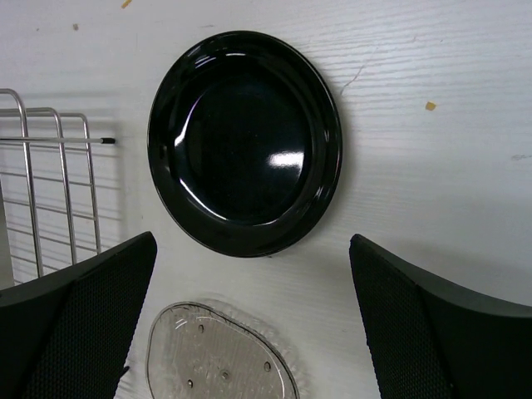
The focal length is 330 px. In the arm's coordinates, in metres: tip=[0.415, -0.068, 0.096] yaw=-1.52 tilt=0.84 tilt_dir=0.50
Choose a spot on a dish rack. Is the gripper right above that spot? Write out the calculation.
Dish rack: pixel (21, 112)
Spot straight below the gripper: (300, 216)
Error right in the image ~ -0.174 m
Error up in the image ~ 0.065 m
Image right, in the arm's axes = (cos(yaw), sin(yaw)) = (cos(-1.52), sin(-1.52)) = (0.051, -0.999)
Image up, in the arm's axes = (-sin(yaw), cos(yaw)) = (0.999, 0.051)
Move = error right * image right + error up * image up = -0.174 * (0.051, -0.999) + 0.065 * (0.999, 0.051) = (0.056, 0.177) m
New position = tip + move = (0.415, -0.068) + (0.056, 0.177) = (0.471, 0.109) m
Length of the move = sqrt(0.056**2 + 0.177**2) = 0.186 m
Lined up (within 0.02 m)? 0.186 >= 0.02, so no
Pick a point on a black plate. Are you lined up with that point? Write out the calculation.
Black plate: pixel (244, 133)
Spot straight below the gripper: (300, 216)
Error right in the image ~ -0.046 m
Error up in the image ~ 0.053 m
Image right, in the arm's axes = (cos(yaw), sin(yaw)) = (cos(-1.52), sin(-1.52)) = (0.051, -0.999)
Image up, in the arm's axes = (-sin(yaw), cos(yaw)) = (0.999, 0.051)
Move = error right * image right + error up * image up = -0.046 * (0.051, -0.999) + 0.053 * (0.999, 0.051) = (0.051, 0.049) m
New position = tip + move = (0.415, -0.068) + (0.051, 0.049) = (0.466, -0.019) m
Length of the move = sqrt(0.051**2 + 0.049**2) = 0.071 m
Lined up (within 0.02 m)? 0.071 >= 0.02, so no
